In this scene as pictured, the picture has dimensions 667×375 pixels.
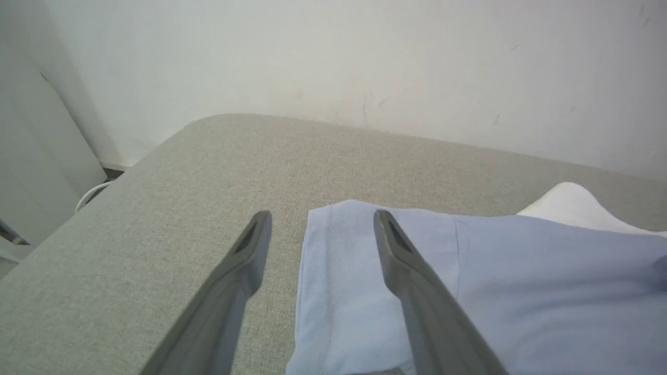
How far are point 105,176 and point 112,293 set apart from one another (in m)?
0.863

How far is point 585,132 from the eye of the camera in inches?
19.35

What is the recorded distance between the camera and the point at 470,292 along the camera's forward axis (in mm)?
188

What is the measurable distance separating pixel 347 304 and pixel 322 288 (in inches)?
0.84

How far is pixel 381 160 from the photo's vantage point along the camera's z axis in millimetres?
331

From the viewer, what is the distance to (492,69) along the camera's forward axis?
45.9cm

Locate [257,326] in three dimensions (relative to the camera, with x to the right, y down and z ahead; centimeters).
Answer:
(-5.0, 9.8, 17.0)

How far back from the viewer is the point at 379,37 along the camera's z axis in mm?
462

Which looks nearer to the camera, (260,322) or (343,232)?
(260,322)

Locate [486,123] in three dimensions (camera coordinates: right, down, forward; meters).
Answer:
(0.317, -0.118, 0.522)

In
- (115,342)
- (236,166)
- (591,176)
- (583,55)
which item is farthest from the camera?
(583,55)

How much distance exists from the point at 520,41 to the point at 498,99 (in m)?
0.103

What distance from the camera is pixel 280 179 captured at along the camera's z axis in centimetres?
28.8

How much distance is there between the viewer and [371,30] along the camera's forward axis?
45.7 centimetres

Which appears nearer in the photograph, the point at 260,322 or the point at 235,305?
the point at 235,305

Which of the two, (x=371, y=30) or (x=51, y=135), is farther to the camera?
(x=51, y=135)

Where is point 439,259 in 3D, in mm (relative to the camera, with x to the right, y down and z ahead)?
(88, 64, 209)

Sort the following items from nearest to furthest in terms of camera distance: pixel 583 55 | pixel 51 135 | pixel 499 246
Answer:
pixel 499 246
pixel 583 55
pixel 51 135

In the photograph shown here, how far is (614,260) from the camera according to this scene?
0.197 meters

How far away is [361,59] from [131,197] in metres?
0.431

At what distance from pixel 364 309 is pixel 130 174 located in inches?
12.19

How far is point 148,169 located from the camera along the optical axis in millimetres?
311

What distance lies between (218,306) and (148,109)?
2.573ft
